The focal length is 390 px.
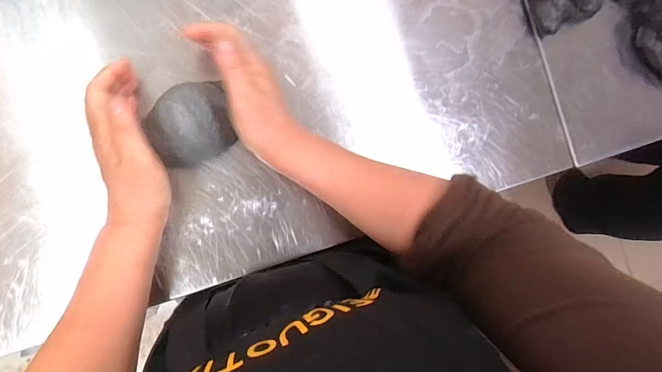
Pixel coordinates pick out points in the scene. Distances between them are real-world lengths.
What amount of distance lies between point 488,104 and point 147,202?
14.47 inches

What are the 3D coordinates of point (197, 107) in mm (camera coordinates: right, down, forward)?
(-115, -67, 332)

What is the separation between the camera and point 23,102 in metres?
0.350

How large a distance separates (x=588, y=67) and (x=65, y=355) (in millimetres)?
581

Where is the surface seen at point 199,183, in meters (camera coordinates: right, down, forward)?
(-0.129, -0.002, 0.381)

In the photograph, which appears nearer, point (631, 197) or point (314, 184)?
point (314, 184)

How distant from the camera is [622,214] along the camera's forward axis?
1101mm

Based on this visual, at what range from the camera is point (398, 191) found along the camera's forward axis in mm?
316

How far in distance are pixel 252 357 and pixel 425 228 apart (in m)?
0.158

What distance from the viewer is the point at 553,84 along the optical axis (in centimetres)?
46.7

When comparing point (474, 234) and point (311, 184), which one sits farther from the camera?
point (311, 184)

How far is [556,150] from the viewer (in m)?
0.465

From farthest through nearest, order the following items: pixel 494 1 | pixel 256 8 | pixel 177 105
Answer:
pixel 494 1, pixel 256 8, pixel 177 105

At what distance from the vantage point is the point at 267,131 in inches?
12.78

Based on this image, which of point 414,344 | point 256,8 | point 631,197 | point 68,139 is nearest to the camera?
point 414,344

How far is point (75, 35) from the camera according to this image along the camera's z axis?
362 mm

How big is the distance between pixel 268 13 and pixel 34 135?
25.3 cm

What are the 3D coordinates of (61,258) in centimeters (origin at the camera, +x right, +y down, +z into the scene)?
(-25.1, 6.7, 35.7)

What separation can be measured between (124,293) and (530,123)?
0.444 m

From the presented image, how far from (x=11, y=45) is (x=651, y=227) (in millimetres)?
1229

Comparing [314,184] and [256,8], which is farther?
[256,8]

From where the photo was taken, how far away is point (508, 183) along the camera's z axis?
449mm

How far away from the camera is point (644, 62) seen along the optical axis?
49.4 cm
